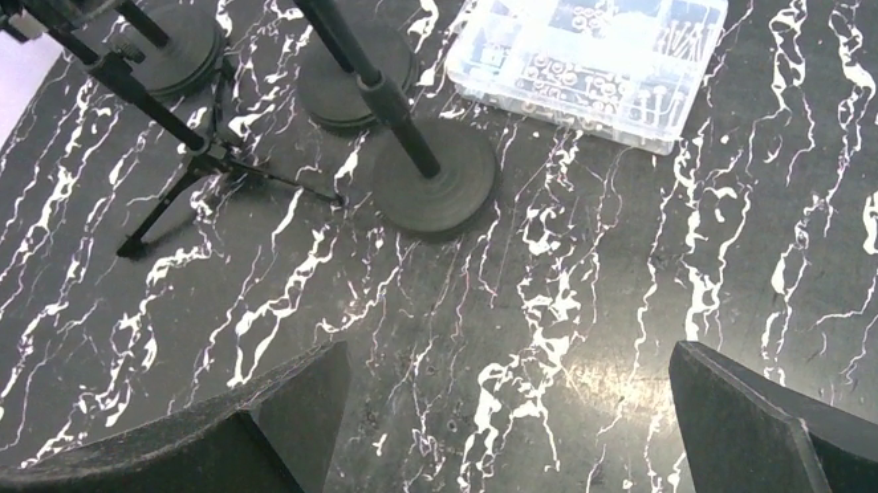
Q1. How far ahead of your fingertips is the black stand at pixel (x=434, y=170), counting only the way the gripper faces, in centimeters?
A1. 29.3 cm along the approach axis.

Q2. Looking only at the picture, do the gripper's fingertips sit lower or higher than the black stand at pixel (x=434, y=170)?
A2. In the picture, the gripper's fingertips appear lower than the black stand at pixel (x=434, y=170).

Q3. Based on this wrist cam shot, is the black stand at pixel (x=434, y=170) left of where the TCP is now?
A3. yep

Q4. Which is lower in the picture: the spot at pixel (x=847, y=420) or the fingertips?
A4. The spot at pixel (x=847, y=420) is lower in the picture.

